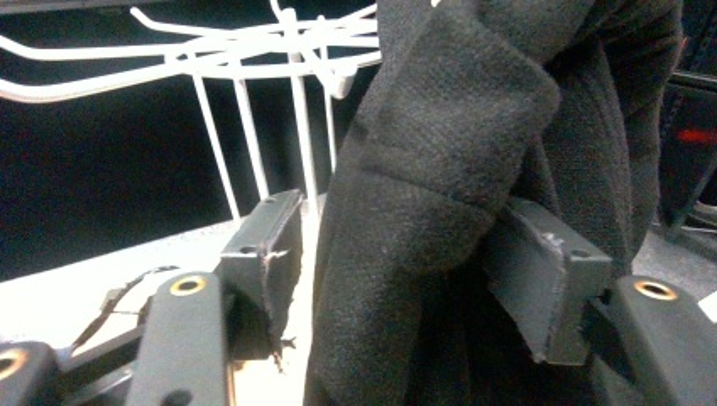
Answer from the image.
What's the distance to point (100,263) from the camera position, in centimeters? Close to 141.2 cm.
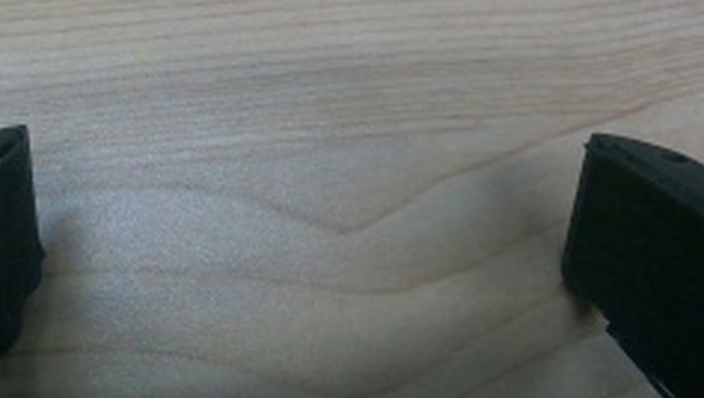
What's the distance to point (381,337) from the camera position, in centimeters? Close to 12.1 cm.
